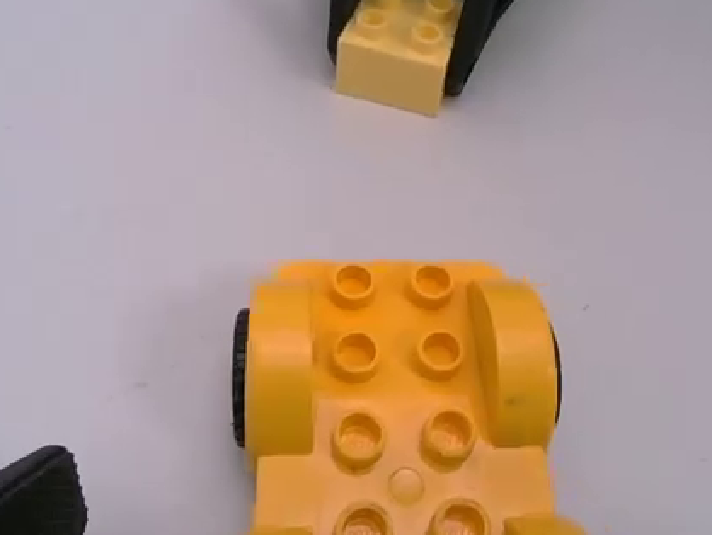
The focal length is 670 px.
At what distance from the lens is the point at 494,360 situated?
121 mm

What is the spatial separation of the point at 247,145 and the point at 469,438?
10.9 cm

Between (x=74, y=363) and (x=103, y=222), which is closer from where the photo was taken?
(x=74, y=363)

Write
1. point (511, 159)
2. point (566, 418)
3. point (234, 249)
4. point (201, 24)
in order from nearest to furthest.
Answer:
point (566, 418)
point (234, 249)
point (511, 159)
point (201, 24)

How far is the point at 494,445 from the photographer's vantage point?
0.395ft

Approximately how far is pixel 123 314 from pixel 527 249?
0.335 ft

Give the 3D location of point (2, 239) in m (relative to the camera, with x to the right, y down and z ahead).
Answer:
(-0.086, -0.007, 0.166)

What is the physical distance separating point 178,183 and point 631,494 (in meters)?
0.134

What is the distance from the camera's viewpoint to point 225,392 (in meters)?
0.147

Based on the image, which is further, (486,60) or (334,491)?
(486,60)

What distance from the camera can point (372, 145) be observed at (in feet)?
0.636

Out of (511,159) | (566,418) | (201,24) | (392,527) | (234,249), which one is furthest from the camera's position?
(201,24)

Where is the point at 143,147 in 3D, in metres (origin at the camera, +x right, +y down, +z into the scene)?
(-0.059, -0.034, 0.187)

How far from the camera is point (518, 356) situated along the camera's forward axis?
12.1 centimetres

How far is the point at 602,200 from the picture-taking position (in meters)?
0.188

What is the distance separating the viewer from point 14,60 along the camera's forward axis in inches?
8.01

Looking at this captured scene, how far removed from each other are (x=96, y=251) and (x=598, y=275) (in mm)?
128

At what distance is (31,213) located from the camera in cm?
17.2

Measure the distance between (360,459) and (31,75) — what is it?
0.517 feet

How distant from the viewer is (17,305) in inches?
6.15

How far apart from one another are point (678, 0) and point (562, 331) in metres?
0.174

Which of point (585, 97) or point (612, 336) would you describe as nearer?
point (612, 336)

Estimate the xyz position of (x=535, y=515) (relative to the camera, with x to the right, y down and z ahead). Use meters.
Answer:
(0.031, 0.042, 0.112)
